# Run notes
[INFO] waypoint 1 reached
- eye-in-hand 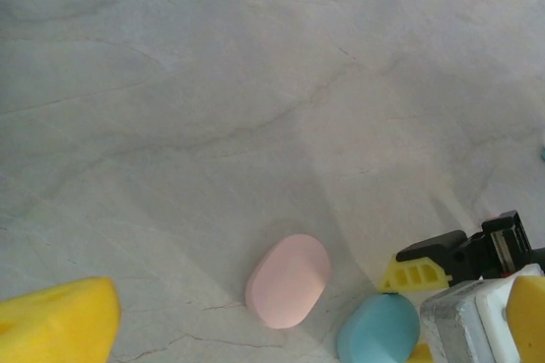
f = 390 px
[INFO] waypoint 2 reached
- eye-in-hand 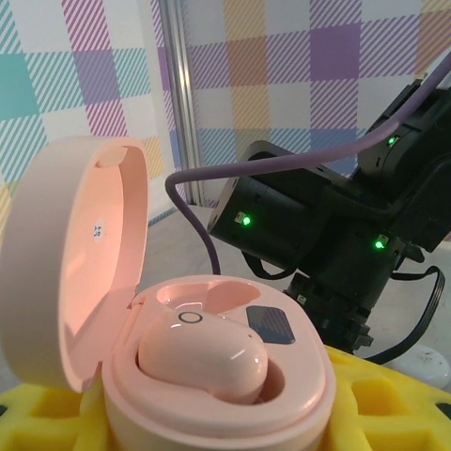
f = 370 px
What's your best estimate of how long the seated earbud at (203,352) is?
21 mm end to end.

